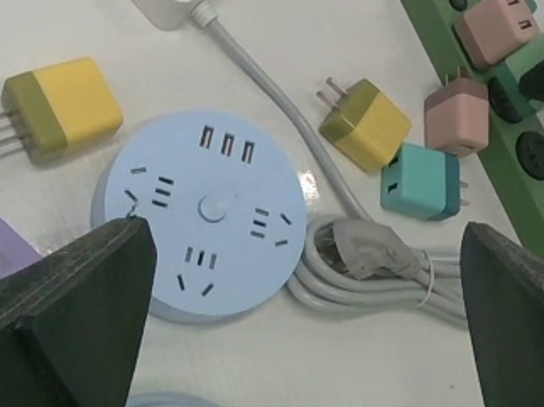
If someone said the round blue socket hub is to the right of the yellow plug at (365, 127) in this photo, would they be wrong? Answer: Yes
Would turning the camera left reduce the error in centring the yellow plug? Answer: No
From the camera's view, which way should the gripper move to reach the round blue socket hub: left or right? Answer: Left
